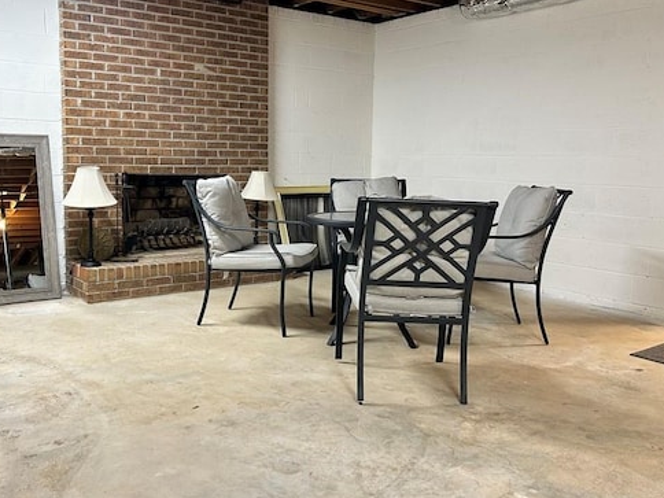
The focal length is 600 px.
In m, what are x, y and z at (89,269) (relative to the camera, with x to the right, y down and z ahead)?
(-1.80, 0.15, 4.39)

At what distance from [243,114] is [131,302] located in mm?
2104

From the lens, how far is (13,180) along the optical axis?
4432mm

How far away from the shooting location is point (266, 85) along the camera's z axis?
566 centimetres

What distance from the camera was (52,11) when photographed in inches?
177

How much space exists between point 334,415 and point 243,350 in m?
0.97

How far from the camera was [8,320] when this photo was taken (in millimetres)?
3909

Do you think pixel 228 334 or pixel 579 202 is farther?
pixel 579 202

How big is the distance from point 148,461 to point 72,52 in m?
3.59

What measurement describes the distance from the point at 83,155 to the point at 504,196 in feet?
11.6

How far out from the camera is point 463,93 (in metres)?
5.49

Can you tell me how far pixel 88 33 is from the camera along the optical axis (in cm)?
460

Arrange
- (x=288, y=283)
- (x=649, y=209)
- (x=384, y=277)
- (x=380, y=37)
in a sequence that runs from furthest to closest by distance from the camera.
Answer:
(x=380, y=37), (x=288, y=283), (x=649, y=209), (x=384, y=277)

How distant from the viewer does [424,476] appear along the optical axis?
2107 millimetres

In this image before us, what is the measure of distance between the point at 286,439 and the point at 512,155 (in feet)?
11.9

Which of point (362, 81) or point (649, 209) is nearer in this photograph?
point (649, 209)

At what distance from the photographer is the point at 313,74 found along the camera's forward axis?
6010mm

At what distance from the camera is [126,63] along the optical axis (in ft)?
15.8

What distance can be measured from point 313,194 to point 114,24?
245 centimetres

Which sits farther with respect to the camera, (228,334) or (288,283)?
(288,283)

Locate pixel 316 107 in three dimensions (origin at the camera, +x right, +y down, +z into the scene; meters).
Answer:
(-0.16, -1.46, 6.08)

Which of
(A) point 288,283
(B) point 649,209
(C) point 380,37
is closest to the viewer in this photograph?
(B) point 649,209

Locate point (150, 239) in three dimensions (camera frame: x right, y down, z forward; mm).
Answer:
(-1594, -87, 5181)
